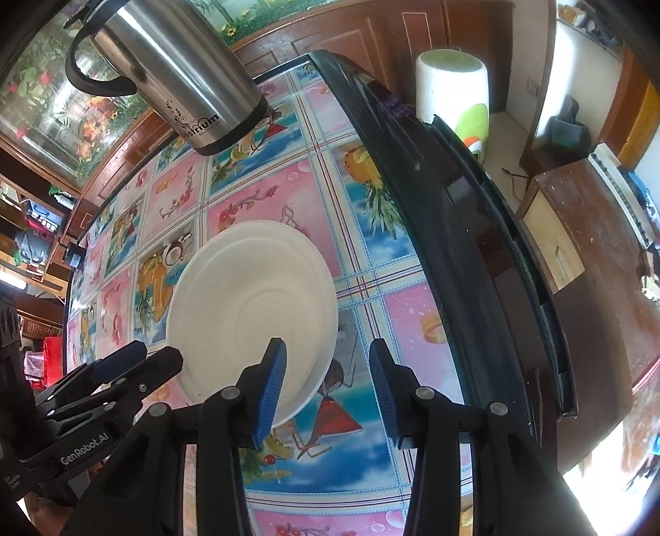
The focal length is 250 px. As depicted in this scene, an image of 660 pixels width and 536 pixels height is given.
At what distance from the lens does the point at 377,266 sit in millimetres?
170

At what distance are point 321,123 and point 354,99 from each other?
0.049 m

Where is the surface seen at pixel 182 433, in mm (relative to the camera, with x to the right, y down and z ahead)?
(-46, 48, 59)

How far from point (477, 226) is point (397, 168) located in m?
0.078

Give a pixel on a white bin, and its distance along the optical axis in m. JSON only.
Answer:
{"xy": [452, 87], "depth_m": 0.595}

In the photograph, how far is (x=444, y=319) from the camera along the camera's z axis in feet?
0.473

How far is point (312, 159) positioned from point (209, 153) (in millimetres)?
171

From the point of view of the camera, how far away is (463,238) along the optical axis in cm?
15.2

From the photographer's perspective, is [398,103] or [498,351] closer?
[498,351]

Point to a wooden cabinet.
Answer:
(586, 248)

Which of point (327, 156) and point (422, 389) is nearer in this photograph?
point (422, 389)

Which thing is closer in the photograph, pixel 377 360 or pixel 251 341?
pixel 377 360

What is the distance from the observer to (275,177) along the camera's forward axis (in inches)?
9.04

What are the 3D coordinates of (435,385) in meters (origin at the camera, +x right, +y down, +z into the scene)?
(0.065, 0.064, 0.135)

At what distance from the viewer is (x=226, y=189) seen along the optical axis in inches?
9.87

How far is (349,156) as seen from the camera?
208mm

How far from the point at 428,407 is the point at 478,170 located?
23.7 centimetres

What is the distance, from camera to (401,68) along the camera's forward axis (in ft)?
2.450

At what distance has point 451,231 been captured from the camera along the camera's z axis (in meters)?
0.156
